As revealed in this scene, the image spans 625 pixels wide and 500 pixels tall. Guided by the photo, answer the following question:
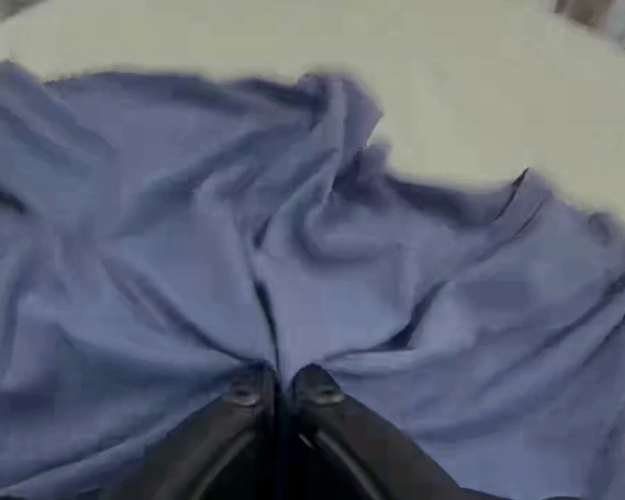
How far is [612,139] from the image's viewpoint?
0.369 metres

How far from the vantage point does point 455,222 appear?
231mm

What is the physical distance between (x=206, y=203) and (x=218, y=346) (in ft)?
0.279

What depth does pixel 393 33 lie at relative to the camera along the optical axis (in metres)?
0.400

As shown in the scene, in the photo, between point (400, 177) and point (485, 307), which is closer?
point (485, 307)

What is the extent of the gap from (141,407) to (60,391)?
4.1cm

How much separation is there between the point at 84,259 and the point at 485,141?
30.3 centimetres

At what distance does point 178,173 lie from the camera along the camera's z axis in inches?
8.05

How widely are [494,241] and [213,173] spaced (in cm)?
17.2

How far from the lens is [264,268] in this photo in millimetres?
162

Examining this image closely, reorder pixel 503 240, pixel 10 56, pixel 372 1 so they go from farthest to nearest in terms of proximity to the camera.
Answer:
pixel 372 1, pixel 10 56, pixel 503 240

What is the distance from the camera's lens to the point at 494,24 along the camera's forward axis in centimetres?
51.0

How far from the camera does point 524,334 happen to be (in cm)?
19.9

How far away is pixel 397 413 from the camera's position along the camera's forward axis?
5.75 inches

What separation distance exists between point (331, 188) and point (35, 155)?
0.581ft

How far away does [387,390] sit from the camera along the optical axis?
14.9 cm

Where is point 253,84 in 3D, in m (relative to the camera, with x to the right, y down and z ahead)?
(-0.042, -0.119, 0.267)

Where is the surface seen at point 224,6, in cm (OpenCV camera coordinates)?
(-9.5, -26.7, 37.5)

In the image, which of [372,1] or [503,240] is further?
[372,1]

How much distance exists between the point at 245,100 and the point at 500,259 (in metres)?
0.190

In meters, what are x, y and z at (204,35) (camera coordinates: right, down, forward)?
(-0.101, -0.201, 0.328)

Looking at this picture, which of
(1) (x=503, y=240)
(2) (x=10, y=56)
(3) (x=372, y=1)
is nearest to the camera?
(1) (x=503, y=240)

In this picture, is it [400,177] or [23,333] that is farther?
[400,177]
